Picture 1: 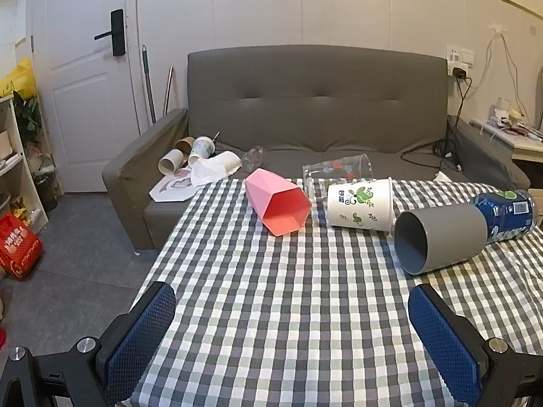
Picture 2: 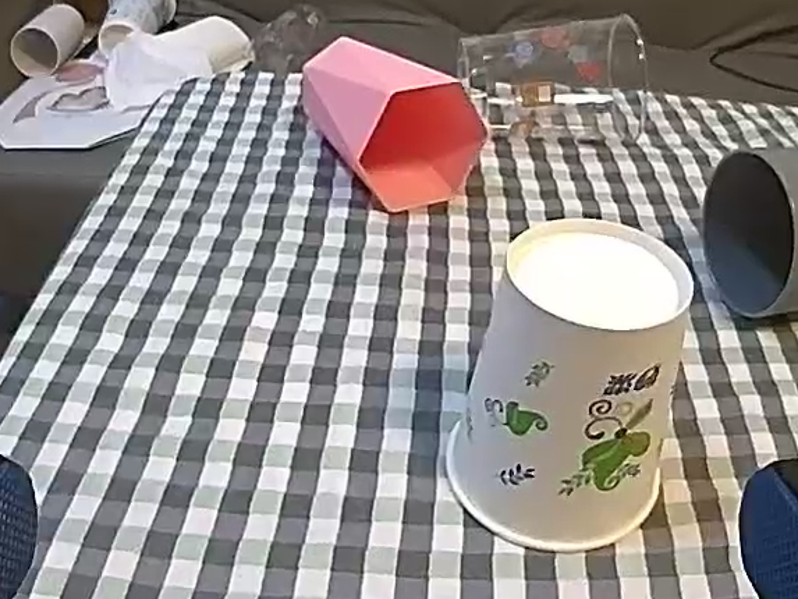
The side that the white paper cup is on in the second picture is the right.
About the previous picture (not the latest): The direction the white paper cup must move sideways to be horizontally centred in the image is left.
